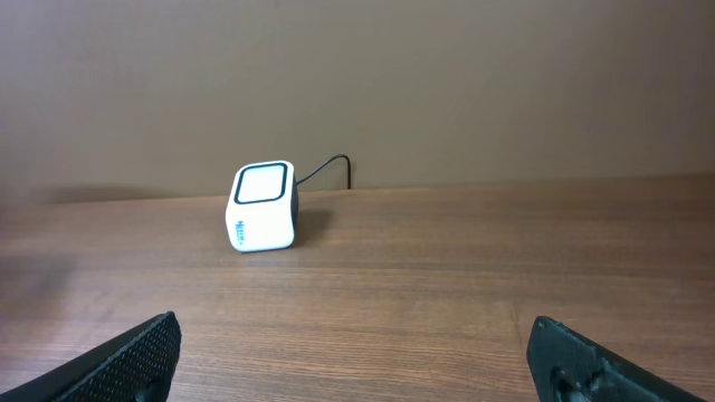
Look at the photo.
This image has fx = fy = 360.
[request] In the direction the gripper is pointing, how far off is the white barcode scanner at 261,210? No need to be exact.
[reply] Around 0.36 meters.
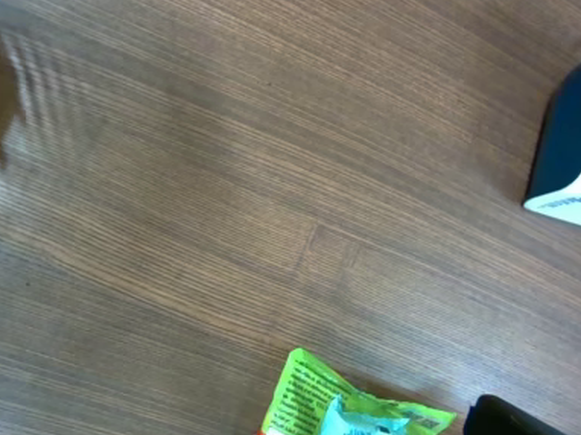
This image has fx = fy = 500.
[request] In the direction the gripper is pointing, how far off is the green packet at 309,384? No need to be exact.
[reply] Around 0.19 meters.
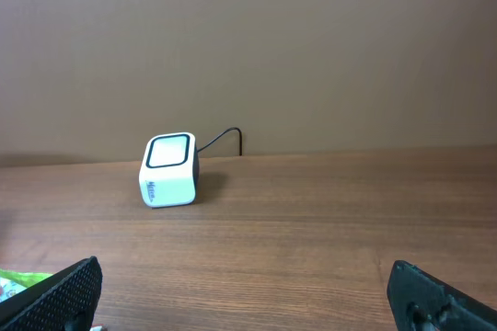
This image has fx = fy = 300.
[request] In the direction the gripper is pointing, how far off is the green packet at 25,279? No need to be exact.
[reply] Around 0.18 meters.
